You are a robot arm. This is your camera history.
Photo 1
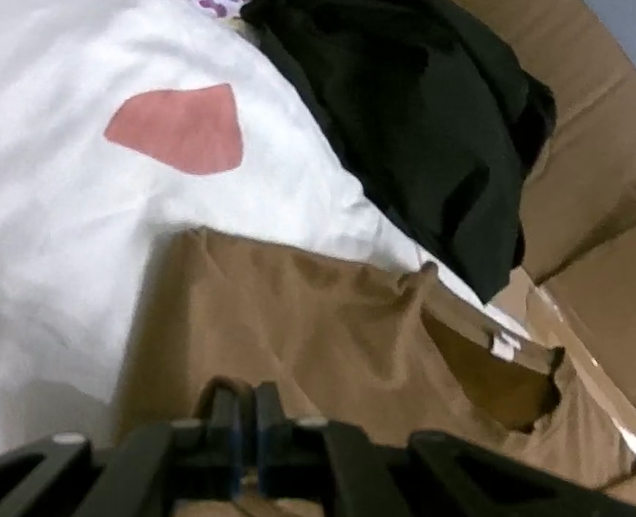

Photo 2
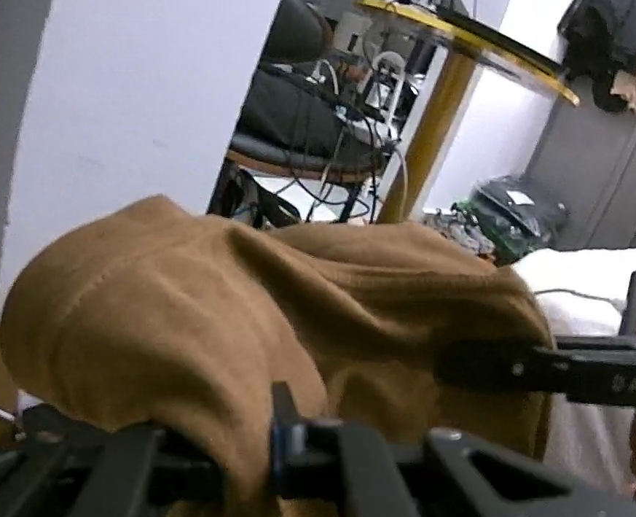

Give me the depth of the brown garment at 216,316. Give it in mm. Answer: 122 millimeters
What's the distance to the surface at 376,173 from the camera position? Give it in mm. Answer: 946 millimeters
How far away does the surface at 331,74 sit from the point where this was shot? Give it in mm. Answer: 900 millimeters
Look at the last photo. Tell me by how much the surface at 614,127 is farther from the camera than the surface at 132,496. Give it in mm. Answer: 2095 millimeters
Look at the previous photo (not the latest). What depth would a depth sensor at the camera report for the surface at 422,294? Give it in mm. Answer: 336 millimeters
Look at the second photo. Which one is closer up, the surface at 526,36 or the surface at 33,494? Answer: the surface at 33,494
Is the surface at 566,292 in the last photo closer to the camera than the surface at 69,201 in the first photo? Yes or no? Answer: no
